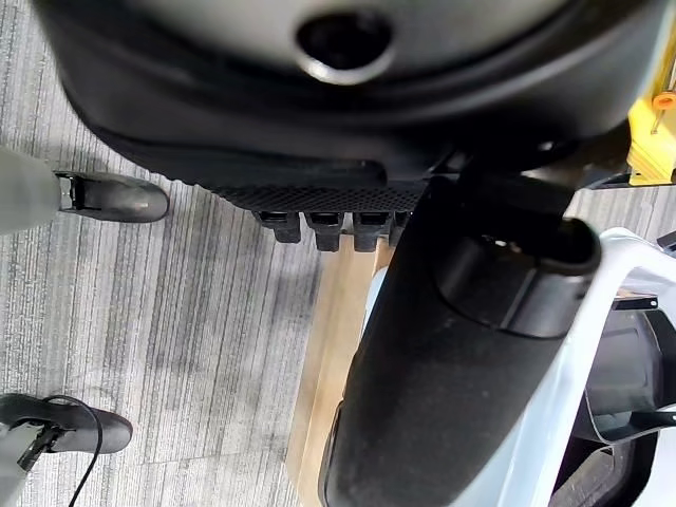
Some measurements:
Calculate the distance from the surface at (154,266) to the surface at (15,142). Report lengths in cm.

24.4

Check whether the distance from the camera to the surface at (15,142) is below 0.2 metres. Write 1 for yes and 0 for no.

0

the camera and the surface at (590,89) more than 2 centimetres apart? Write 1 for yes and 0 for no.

1

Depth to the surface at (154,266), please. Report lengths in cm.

53.2

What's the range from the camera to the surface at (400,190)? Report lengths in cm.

8.5

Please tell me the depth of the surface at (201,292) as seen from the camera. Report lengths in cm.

56.6

